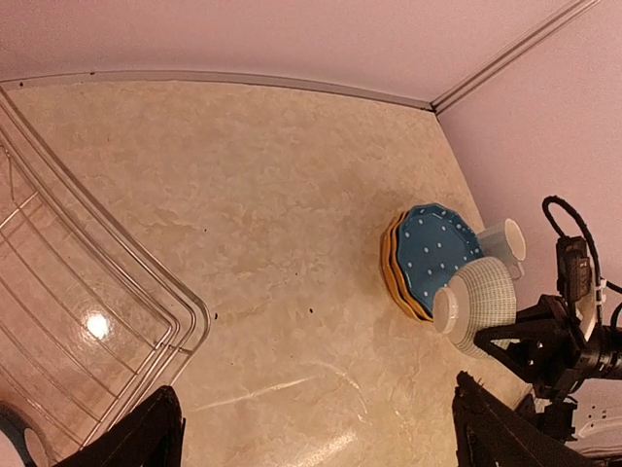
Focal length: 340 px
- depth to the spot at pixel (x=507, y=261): 54.6 centimetres
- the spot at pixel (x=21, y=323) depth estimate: 23.6 centimetres
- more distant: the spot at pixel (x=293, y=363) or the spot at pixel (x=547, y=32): The spot at pixel (x=547, y=32)
